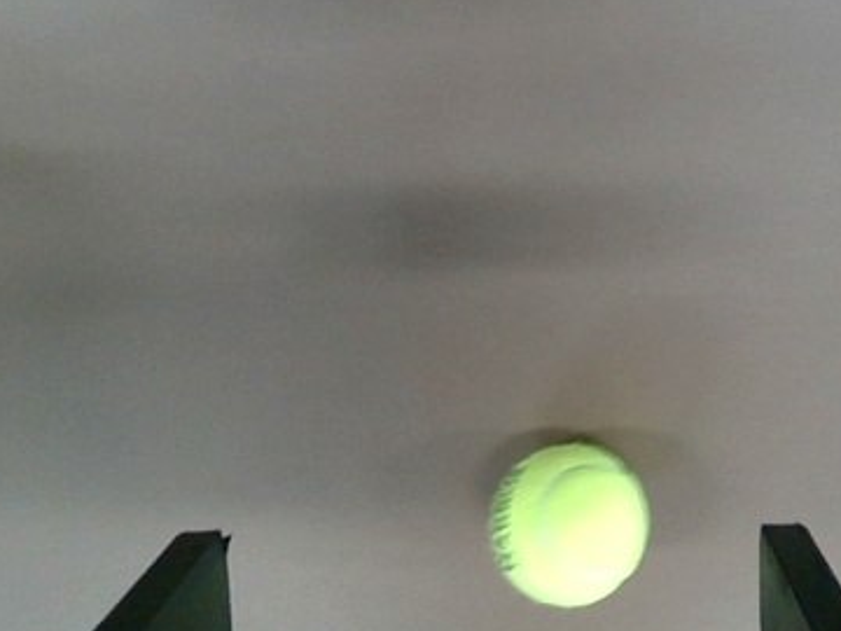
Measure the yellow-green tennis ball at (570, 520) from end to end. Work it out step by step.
True size ≈ 6.5 cm
Endpoints: (570, 445), (570, 606)
Size in the image = 606 − 445 = 161 px
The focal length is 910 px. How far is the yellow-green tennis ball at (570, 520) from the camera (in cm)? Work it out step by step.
Distance = focal length × true size ÷ size in the image = 910 × 6.5 ÷ 161 = 36.7 cm
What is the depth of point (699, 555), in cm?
43.5
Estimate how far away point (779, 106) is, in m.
0.35
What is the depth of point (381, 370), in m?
0.42
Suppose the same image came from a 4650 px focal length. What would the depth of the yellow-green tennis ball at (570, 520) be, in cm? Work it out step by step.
Distance = focal length × true size ÷ size in the image = 4650 × 6.5 ÷ 161 = 187.7 cm
